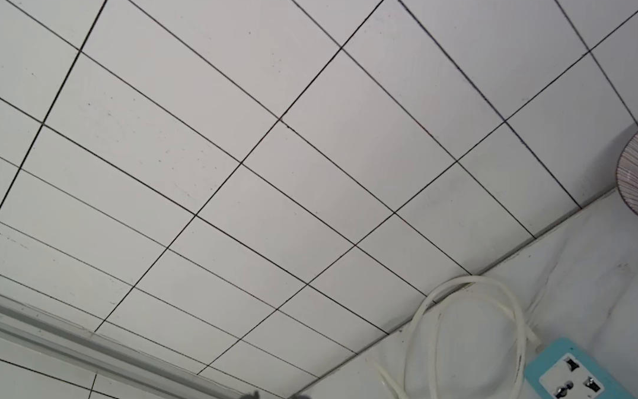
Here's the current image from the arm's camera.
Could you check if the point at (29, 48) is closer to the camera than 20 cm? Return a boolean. false
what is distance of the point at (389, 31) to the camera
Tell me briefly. Roughly 31.3 cm.
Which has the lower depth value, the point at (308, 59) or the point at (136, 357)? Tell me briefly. The point at (308, 59) is the nearer one.
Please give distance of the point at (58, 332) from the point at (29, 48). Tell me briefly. About 33.0 cm apart.
